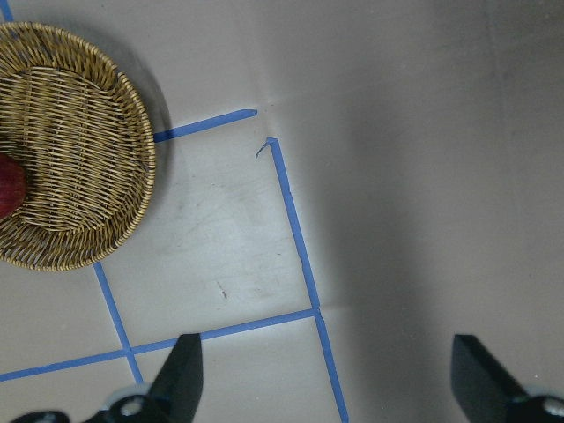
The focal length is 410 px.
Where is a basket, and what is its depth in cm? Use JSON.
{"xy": [75, 125], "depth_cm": 43.5}
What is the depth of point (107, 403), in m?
0.510
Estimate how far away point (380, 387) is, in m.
0.487
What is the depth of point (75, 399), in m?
0.511
